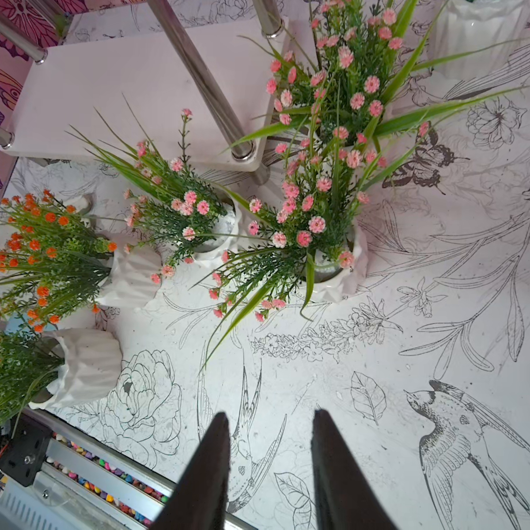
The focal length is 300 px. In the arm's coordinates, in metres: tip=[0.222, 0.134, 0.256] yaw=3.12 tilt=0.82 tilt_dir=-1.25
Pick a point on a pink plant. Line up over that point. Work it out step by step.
Pink plant: pixel (304, 238)
Where the gripper would land: (348, 379)
Error right in the picture: about -0.008 m
Error up in the picture: about 0.096 m
Picture right, in the arm's axes = (cos(yaw), sin(yaw)) = (cos(3.12), sin(3.12)) = (-1.000, 0.022)
Picture up, in the arm's axes = (-sin(yaw), cos(yaw)) = (-0.022, -1.000)
Move = error right * picture right + error up * picture up = -0.008 * (-1.000, 0.022) + 0.096 * (-0.022, -1.000) = (0.006, -0.096) m
Goal = tip + move = (0.222, 0.134) + (0.006, -0.096) = (0.228, 0.038) m
Distance to move = sqrt(0.006^2 + (-0.096)^2) = 0.096 m
Lined up before the move (within 0.02 m)? 0.096 >= 0.02, so no
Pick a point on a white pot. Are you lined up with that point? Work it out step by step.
White pot: pixel (89, 372)
Where the gripper would land: (348, 379)
Error right in the picture: about -0.308 m
Error up in the picture: about 0.000 m
Picture right, in the arm's axes = (cos(yaw), sin(yaw)) = (cos(3.12), sin(3.12)) = (-1.000, 0.022)
Picture up, in the arm's axes = (-sin(yaw), cos(yaw)) = (-0.022, -1.000)
Move = error right * picture right + error up * picture up = -0.308 * (-1.000, 0.022) + 0.000 * (-0.022, -1.000) = (0.308, -0.007) m
Goal = tip + move = (0.222, 0.134) + (0.308, -0.007) = (0.530, 0.127) m
Distance to move = sqrt(0.308^2 + (-0.007)^2) = 0.308 m
Lined up (within 0.02 m)? 0.308 >= 0.02, so no
